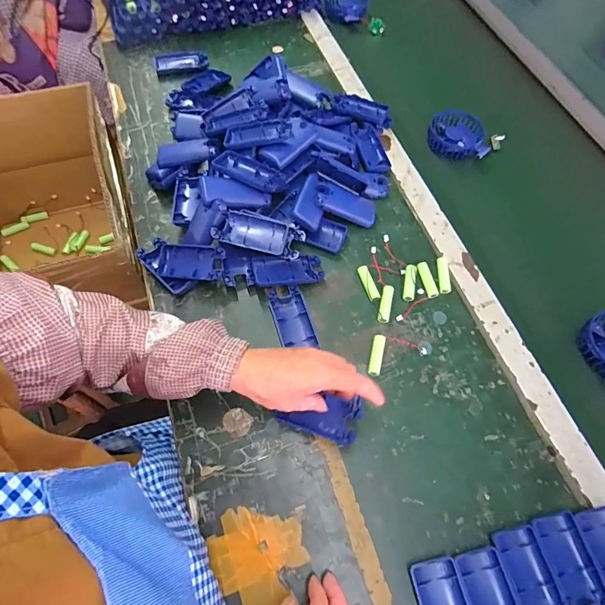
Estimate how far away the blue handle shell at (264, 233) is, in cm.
53.3
